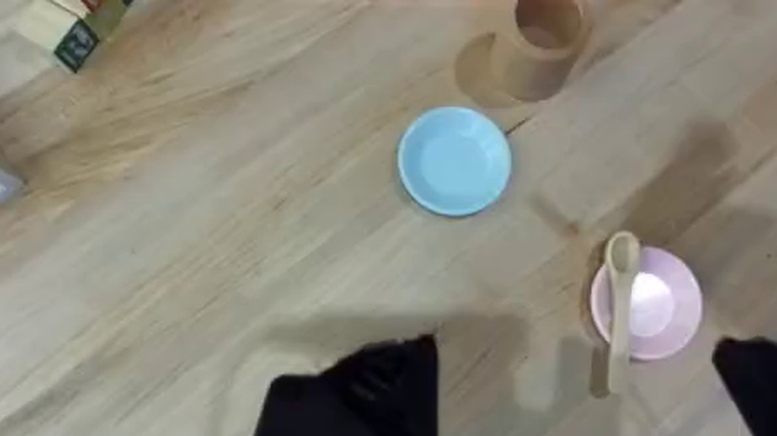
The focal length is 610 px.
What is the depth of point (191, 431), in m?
0.397
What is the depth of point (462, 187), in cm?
43.0
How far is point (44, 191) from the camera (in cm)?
41.0
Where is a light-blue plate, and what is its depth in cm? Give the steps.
Position in the image: (453, 157)
Edge pixels: (398, 162), (510, 162)
Size in pixels = 510 - 398 = 112 px
Physical size ≈ 7.9 cm
Distance = focal length * physical size / size in pixels = 610 * 7.9 / 112 = 43.0 cm
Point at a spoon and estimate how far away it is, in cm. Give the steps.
Position in the image: (624, 249)
Edge pixels: (622, 233), (622, 390)
Size in pixels = 390 - 233 = 157 px
Physical size ≈ 10.9 cm
Distance = focal length * physical size / size in pixels = 610 * 10.9 / 157 = 42.4 cm
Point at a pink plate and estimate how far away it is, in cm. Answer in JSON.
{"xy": [665, 298], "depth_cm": 43.0}
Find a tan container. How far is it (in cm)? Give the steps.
Position in the image: (542, 32)
Edge pixels: (492, 50), (580, 50)
Size in pixels = 580 - 492 = 88 px
Physical size ≈ 6.1 cm
Distance = focal length * physical size / size in pixels = 610 * 6.1 / 88 = 42.3 cm
